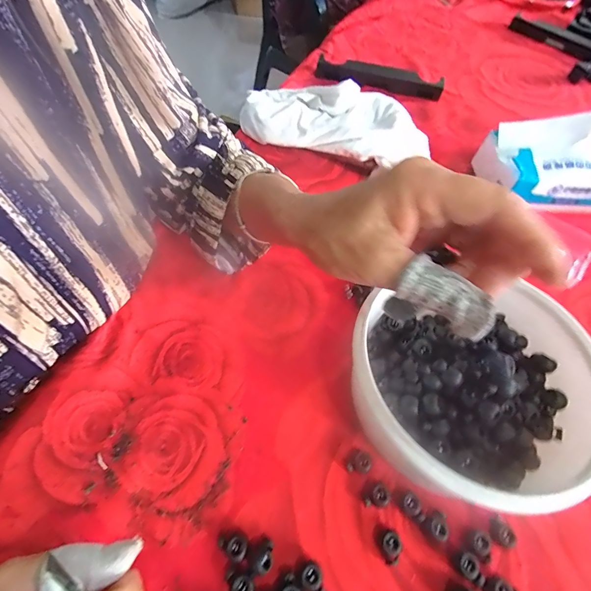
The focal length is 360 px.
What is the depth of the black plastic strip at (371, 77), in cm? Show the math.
Opposite edges: (317, 66), (443, 90)
Physical size ~ 20.1 cm
Size in pixels = sqrt((443 - 317)**2 + (90 - 66)**2) = 128 px
Depth = focal length * physical size / size in pixels = 360 * 20.1 / 128 = 56.5 cm
